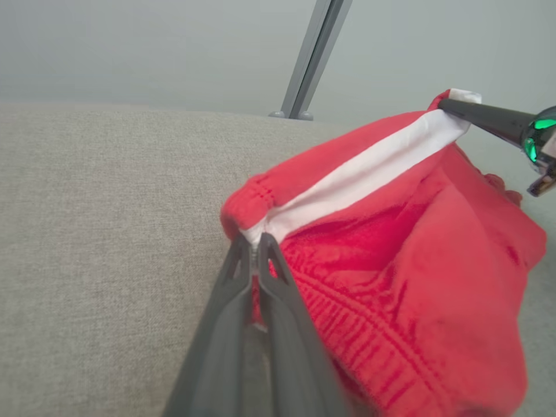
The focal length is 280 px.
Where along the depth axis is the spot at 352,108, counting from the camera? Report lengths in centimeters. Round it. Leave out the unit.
70

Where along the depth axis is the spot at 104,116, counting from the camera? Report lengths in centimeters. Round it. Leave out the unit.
22

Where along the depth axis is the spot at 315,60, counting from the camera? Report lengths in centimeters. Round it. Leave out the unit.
59

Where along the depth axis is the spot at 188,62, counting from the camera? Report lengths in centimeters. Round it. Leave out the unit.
49

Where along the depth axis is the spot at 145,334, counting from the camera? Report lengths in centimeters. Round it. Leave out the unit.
11

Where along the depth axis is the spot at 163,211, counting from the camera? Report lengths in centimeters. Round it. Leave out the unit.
16

